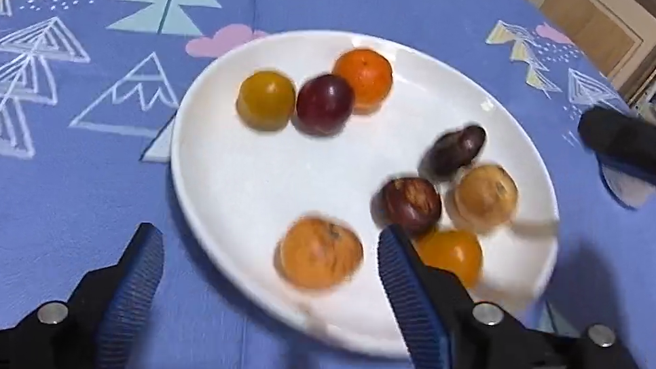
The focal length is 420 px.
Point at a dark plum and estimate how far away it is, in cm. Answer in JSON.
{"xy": [325, 103], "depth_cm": 27.2}
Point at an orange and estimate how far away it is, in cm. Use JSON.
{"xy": [365, 79], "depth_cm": 29.3}
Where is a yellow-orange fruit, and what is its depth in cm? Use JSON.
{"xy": [266, 100], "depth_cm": 26.8}
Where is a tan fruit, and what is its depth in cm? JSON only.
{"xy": [485, 197], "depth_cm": 22.7}
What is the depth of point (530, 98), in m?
0.384
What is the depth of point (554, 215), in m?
0.225
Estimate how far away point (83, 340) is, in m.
0.068
